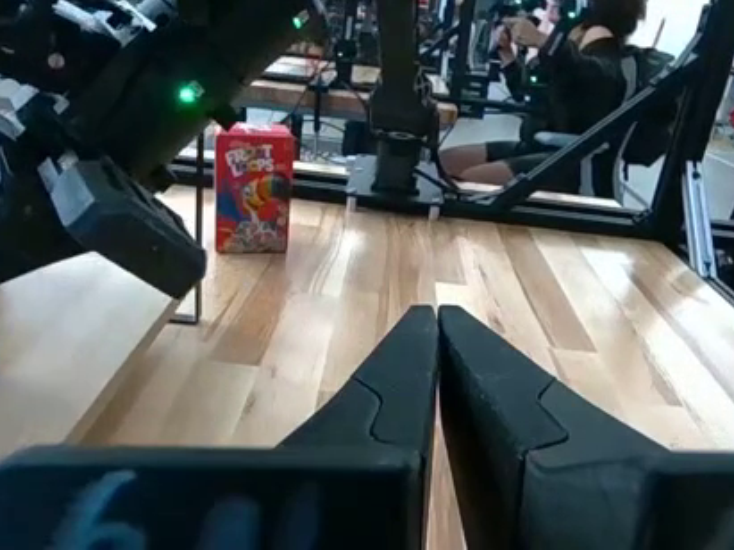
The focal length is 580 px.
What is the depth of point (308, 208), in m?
0.740
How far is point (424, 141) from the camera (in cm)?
73.6
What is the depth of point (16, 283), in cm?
38.5
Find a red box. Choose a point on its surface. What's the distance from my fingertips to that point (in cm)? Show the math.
Where the fingertips would meet: at (443, 334), depth ≈ 11.0 cm
Red box: at (252, 149), depth ≈ 54.8 cm
Forward = object depth − fingertip depth = 54.8 − 11.0 = 43.8 cm
Right of the fingertips ≈ -13.9 cm
Down from the fingertips ≈ -9.9 cm
Total distance = √(forward² + right² + down²) = √(43.8² + (-13.9)² + (-9.9)²) = 47.0 cm
